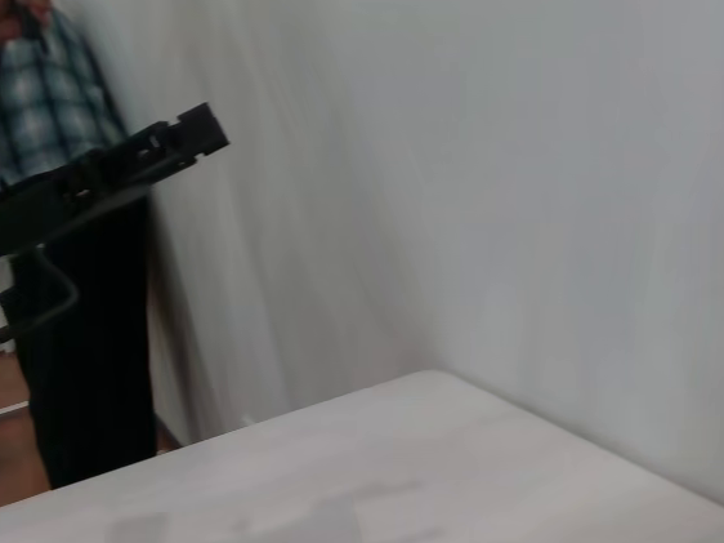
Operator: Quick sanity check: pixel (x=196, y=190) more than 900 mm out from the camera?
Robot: Yes.
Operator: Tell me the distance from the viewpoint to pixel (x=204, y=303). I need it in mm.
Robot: 1713
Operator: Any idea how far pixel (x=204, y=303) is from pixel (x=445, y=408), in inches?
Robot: 40.9
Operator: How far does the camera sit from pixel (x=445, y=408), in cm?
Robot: 76.9
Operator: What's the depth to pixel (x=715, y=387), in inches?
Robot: 21.4
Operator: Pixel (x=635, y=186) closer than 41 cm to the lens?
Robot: No.
